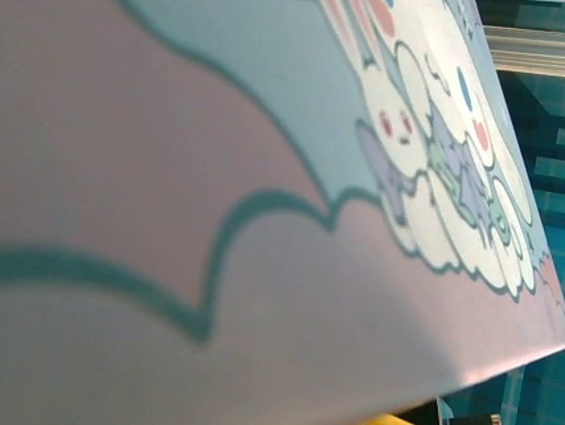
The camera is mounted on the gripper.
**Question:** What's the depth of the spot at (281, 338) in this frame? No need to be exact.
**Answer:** The spot at (281, 338) sits about 6 centimeters away.

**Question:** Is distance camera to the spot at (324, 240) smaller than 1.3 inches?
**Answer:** no

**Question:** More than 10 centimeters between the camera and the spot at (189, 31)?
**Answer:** no

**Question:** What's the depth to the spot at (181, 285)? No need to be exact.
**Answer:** Somewhere near 5 centimeters.

